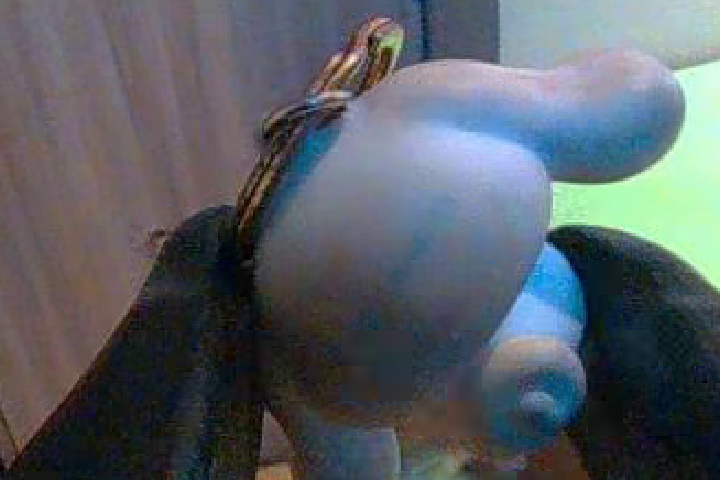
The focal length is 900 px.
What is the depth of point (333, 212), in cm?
8.0
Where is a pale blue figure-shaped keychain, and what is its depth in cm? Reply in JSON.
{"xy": [412, 282], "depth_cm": 7.7}
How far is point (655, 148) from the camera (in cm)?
8.9
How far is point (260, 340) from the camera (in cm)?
8.9
